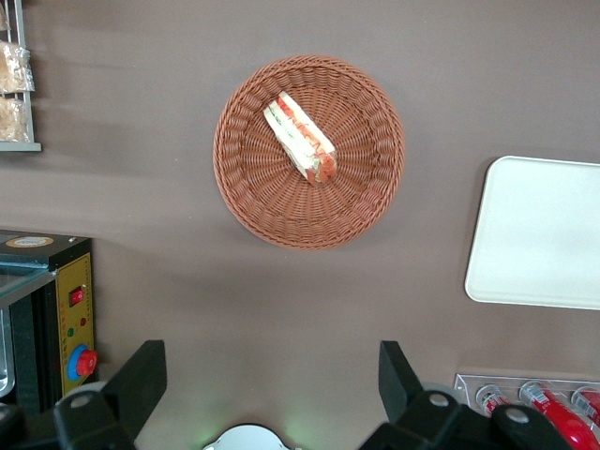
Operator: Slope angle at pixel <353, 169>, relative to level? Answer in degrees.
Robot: 3 deg
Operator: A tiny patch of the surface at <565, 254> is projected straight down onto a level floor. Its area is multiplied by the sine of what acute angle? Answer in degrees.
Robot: 90 deg
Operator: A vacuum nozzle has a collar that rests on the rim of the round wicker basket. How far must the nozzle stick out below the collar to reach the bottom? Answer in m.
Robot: 0.046 m
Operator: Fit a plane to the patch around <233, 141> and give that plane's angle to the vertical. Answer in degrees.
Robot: 33 deg
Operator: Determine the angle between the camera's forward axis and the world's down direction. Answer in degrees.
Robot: 12 deg
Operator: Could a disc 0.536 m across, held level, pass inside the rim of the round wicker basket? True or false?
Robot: false
